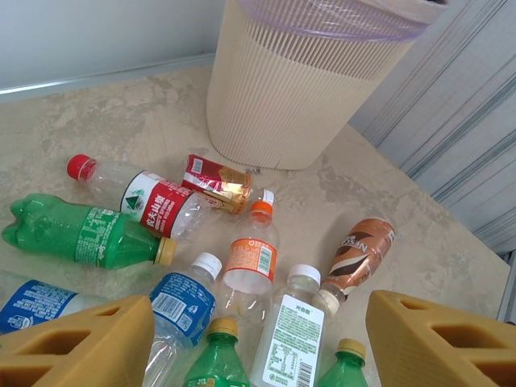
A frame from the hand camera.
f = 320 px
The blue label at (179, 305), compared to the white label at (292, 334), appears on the left side in the image.
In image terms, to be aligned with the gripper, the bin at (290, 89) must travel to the left.
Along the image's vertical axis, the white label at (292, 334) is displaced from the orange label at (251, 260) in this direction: down.
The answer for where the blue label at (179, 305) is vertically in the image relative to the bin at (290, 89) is down.
